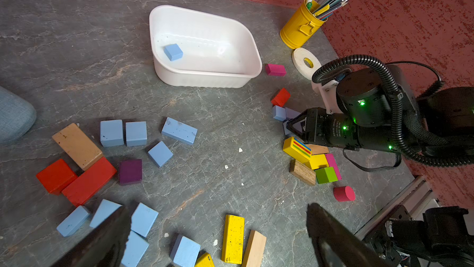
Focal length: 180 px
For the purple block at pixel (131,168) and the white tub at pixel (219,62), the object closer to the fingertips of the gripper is the purple block.
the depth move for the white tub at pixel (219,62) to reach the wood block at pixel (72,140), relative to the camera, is closer
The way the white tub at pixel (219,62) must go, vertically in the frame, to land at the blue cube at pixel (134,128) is down.
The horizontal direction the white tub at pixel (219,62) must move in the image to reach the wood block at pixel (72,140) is left.
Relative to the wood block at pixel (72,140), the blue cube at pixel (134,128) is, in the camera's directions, 6.7 centimeters to the right, 1.2 centimeters up and 3.9 centimeters forward.
